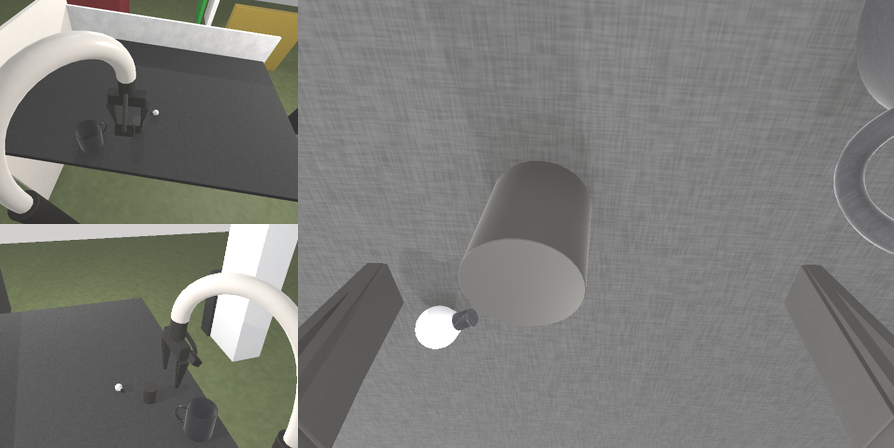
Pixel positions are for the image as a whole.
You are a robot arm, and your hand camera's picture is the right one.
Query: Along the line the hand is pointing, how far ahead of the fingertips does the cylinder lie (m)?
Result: 0.051
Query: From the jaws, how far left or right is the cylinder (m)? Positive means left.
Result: 0.025
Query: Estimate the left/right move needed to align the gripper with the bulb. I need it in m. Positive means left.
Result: 0.096
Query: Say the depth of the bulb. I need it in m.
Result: 0.244
